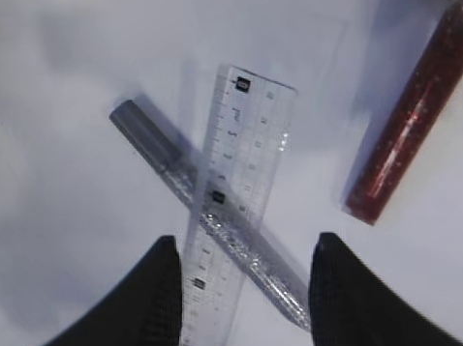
Q1. If a laser pointer held at the silver stick at <177, 166> put its dot on the red stick at <439, 89>, in which direction across the image was it shining, left or right?
(A) right (B) left
A1. (A)

Q2. Which should a helper touch first if told to work through the objects from right to left in this photo, the red stick at <439, 89> or the silver stick at <177, 166>?
(A) the silver stick (B) the red stick
A2. (B)

